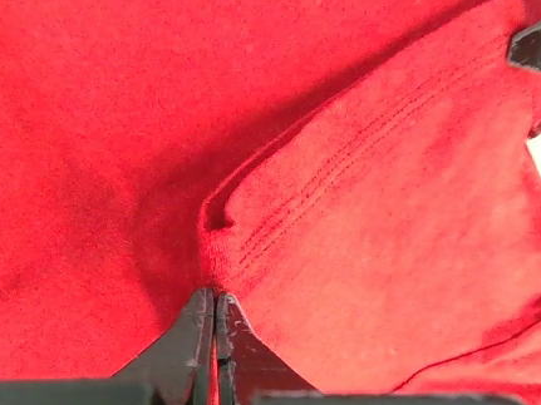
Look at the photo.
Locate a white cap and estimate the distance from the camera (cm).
White cap not visible.
Point to the red cloth, then give the depth in cm.
[321, 226], 20.4 cm
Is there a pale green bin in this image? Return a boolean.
False
What's the 3D distance pixel [227, 187] to pixel [13, 68] in cm?
8.5
